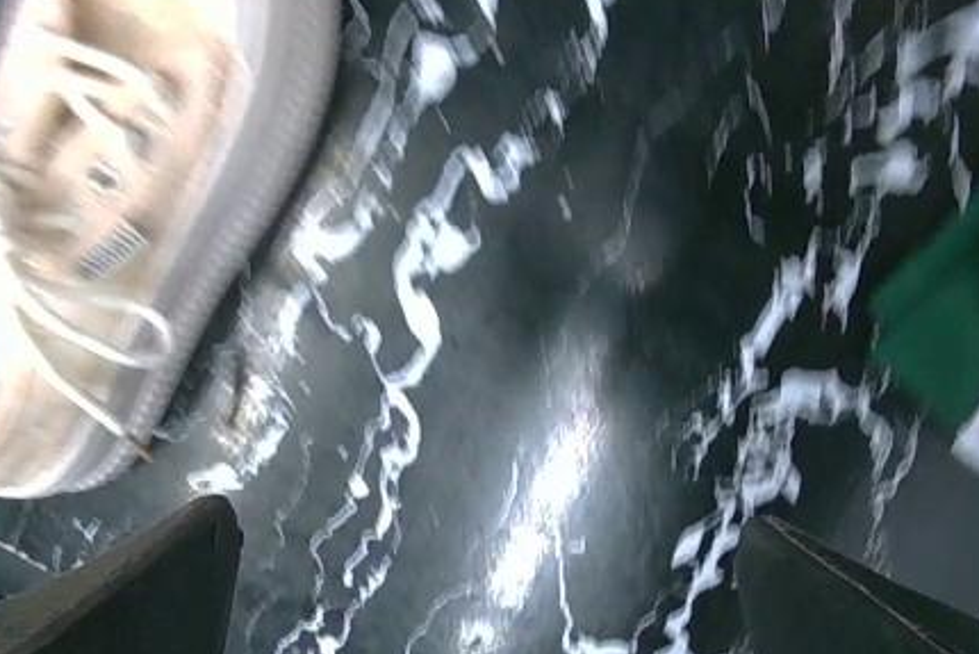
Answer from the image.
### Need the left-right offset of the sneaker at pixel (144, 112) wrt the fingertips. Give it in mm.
106mm left to line up with the sneaker at pixel (144, 112).

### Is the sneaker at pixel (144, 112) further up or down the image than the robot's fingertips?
The sneaker at pixel (144, 112) is further up in the image.

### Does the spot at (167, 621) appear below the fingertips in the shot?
Yes.

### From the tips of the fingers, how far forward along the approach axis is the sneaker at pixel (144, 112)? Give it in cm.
17.1cm ahead.

